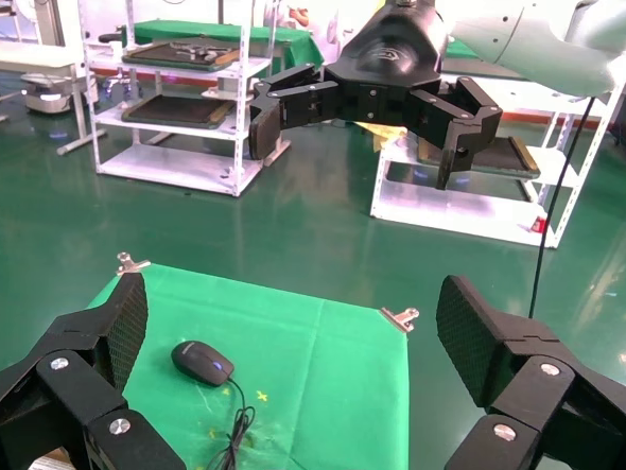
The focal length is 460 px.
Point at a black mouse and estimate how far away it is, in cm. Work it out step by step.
Location: (198, 361)
Edge pixels: (175, 347), (228, 377)
Size in pixels = √((228 − 175)² + (377 − 347)²) = 61 px
True size ≈ 9.6 cm
Distance from the camera = focal length × true size / size in pixels = 460 × 9.6 / 61 = 72.4 cm
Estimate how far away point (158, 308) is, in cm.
85.8
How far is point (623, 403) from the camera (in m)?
0.09
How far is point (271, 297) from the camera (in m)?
0.90
